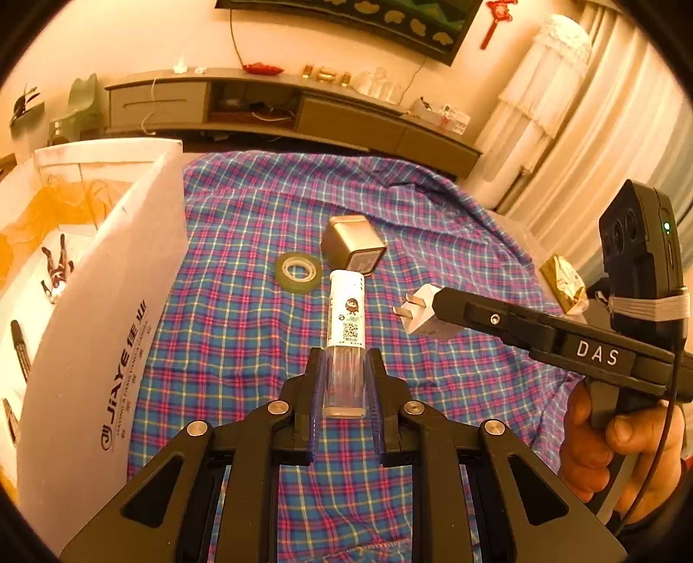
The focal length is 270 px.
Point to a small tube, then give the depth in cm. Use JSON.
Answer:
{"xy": [345, 328], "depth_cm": 13.2}

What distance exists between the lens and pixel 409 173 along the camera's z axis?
16.58 inches

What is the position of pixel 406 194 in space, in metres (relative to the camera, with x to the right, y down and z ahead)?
(0.105, -0.154, 0.416)

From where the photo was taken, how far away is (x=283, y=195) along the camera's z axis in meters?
0.32

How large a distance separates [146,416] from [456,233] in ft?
1.50

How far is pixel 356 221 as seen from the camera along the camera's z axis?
0.28m

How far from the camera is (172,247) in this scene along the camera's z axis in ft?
0.64

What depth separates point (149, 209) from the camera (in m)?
0.14

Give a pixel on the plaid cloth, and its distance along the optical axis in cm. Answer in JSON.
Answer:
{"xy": [243, 328], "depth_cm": 21.5}

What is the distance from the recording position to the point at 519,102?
111.1 cm

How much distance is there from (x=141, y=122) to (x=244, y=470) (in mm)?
1630

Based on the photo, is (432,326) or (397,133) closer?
(432,326)

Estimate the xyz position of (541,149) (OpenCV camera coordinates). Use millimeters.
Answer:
(1374, -952, 1276)

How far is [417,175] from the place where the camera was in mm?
422

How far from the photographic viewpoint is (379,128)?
1.25m

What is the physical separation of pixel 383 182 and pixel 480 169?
1544 millimetres

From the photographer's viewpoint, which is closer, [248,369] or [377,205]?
[248,369]

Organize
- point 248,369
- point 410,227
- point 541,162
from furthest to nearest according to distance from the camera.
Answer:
1. point 541,162
2. point 410,227
3. point 248,369

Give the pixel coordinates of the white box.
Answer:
[108,312]

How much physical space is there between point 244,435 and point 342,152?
5.419 feet

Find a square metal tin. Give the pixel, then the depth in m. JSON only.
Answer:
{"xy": [353, 244], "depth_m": 0.257}
